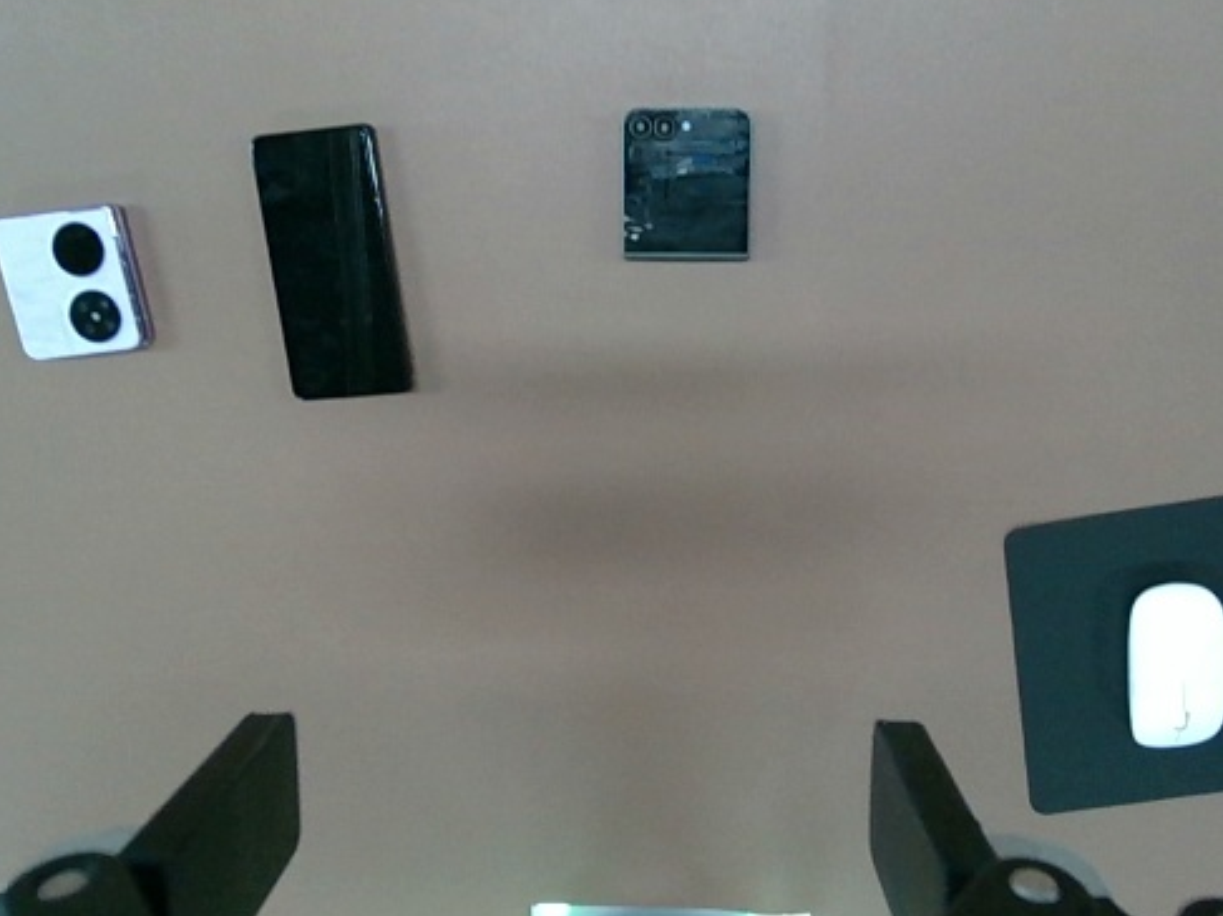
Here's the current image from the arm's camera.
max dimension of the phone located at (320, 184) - 15.5 centimetres
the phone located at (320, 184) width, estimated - 7.3 centimetres
